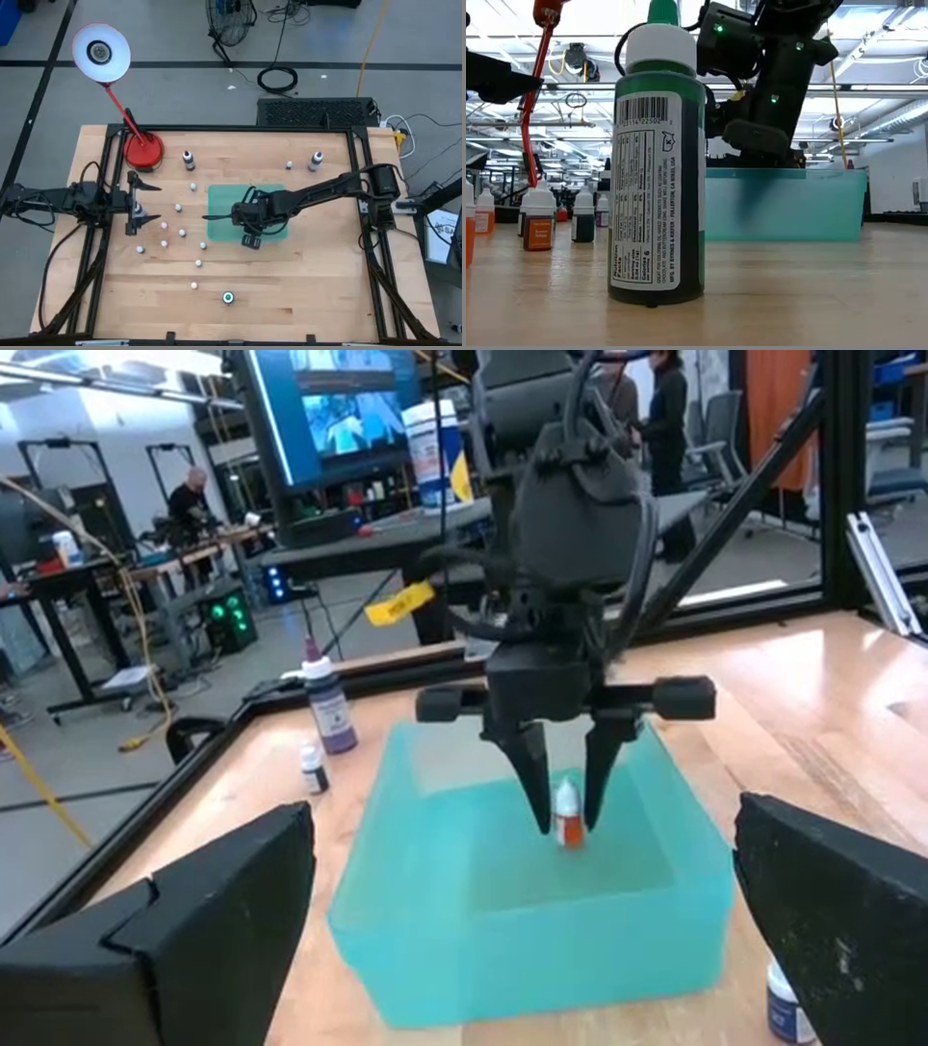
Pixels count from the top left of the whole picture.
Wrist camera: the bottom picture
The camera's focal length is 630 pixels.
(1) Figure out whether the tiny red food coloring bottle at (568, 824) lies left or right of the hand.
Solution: right
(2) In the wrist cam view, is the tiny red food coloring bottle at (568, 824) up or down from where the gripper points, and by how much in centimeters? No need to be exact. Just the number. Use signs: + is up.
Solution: -16
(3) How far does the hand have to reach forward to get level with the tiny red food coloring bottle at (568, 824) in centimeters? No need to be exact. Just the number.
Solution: 26
